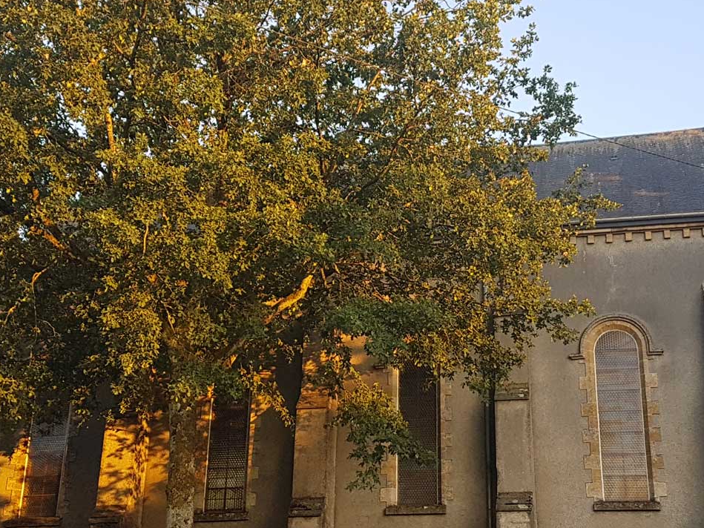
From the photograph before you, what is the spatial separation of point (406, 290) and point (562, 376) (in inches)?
228

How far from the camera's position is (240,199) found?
1543 cm

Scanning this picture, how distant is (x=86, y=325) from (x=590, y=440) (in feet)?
33.7

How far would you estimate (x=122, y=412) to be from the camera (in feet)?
59.8

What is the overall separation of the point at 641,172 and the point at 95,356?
49.4 feet

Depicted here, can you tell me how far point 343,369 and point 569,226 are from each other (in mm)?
5074

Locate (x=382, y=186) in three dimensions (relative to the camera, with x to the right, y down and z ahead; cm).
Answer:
(48, -120, 1667)

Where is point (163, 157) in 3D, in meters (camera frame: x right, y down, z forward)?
(-2.62, -1.48, 15.09)

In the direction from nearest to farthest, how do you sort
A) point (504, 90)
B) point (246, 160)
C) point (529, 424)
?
point (246, 160)
point (504, 90)
point (529, 424)

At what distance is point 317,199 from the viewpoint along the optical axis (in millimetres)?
15752

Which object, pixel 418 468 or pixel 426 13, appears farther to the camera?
pixel 418 468

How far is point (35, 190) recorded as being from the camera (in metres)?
15.7

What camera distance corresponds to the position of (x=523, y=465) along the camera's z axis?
20.8 m

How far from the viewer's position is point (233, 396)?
16809 millimetres

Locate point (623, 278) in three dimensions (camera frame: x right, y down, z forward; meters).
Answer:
(5.75, 0.31, 22.66)

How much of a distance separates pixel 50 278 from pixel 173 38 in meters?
4.72

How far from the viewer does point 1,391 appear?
15584mm

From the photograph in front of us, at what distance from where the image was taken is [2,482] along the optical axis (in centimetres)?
2421

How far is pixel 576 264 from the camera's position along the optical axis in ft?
75.7

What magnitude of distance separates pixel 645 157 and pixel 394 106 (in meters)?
12.1

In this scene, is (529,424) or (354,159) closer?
(354,159)

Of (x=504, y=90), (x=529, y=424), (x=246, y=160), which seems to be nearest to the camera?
(x=246, y=160)
